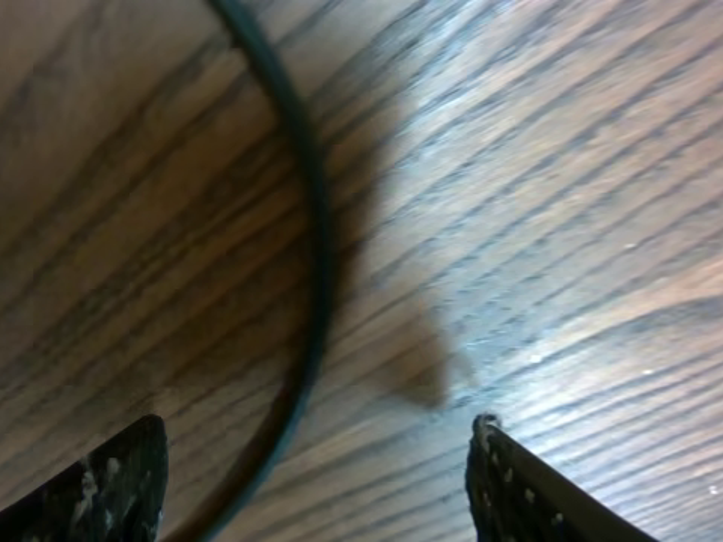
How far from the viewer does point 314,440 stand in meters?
0.107

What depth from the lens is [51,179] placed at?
80 millimetres

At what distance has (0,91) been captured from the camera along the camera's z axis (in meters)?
0.074

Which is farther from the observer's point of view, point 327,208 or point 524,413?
point 524,413

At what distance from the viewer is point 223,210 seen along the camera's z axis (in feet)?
0.282

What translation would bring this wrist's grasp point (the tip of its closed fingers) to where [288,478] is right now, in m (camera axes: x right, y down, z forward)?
(-0.008, 0.013, 0.015)

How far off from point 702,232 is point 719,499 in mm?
74

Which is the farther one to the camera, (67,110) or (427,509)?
(427,509)

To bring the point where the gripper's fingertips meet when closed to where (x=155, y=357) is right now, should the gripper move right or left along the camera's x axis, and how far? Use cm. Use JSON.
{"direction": "left", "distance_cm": 3.3}

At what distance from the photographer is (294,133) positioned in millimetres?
83

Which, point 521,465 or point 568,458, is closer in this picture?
point 521,465

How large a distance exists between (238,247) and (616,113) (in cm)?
7.1

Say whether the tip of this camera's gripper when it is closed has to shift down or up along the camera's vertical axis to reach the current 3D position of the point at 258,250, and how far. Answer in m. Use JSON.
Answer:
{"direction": "up", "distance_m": 0.038}

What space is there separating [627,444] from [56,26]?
0.142m

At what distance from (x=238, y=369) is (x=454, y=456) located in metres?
0.053

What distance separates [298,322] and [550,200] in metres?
0.053

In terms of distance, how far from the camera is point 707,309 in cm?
10.7

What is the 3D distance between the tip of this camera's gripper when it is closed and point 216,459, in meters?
0.027

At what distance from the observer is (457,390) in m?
0.107

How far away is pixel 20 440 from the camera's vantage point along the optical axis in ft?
0.320

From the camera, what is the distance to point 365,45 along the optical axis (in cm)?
8.0

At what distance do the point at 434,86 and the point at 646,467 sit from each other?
10.3cm

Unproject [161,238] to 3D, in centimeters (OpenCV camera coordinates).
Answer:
(-3.6, -0.6, 8.6)

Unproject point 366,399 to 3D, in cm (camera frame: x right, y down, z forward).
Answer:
(0.1, 2.7, 10.5)

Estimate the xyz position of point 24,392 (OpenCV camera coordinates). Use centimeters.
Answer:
(-6.8, 2.5, 9.4)
